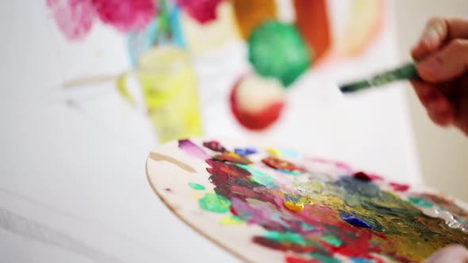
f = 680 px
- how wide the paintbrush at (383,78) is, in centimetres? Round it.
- 1 centimetre.
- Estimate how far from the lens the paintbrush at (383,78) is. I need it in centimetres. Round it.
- 56 centimetres.
